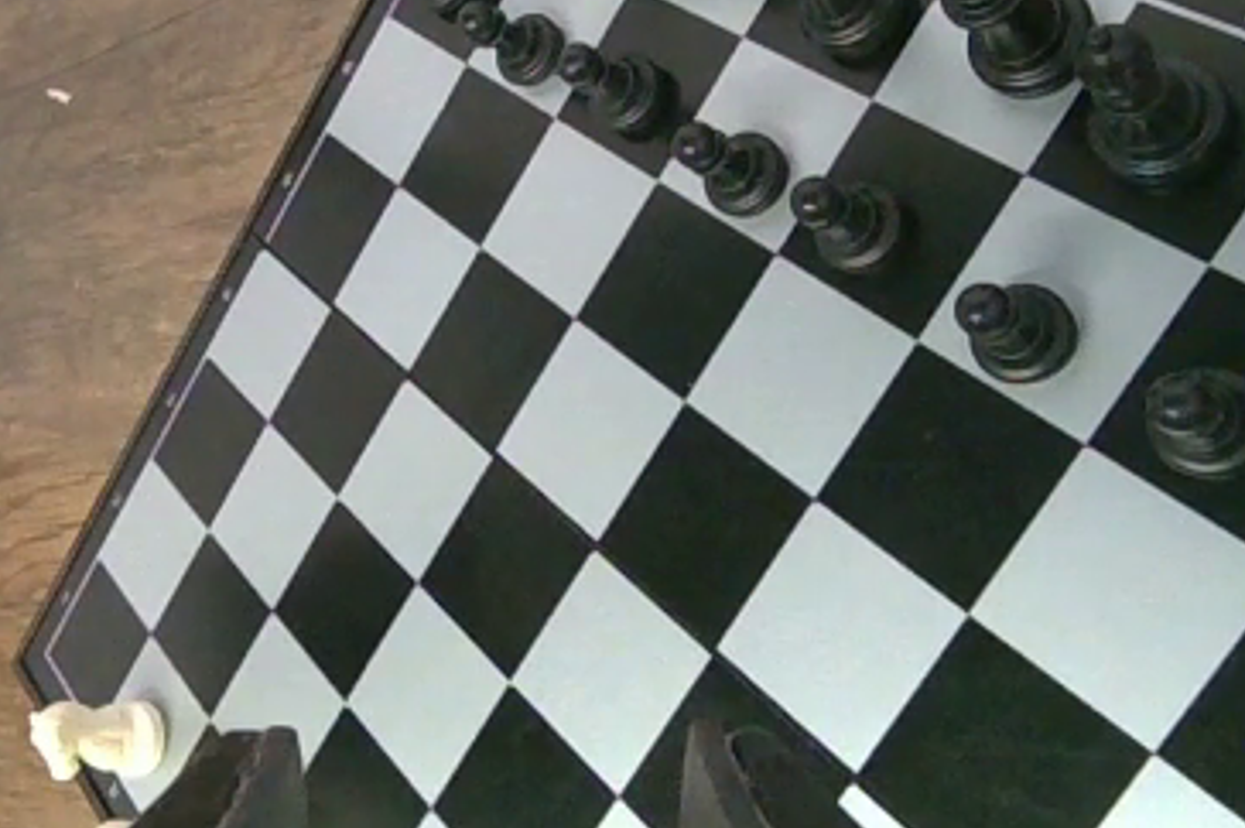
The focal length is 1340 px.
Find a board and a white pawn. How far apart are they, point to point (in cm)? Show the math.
Board: at (525, 467), depth ≈ 26.7 cm
White pawn: at (76, 737), depth ≈ 30.7 cm
Difference across the image ≈ 12.2 cm
Depth difference = 30.7 - 26.7 = 4.0 cm
Straight-line distance = √(difference across the image² + depth difference²) = √(12.2² + 4.0²) = 12.8 cm
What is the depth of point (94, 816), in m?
0.358
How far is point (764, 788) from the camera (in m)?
0.079
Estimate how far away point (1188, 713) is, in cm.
18.5
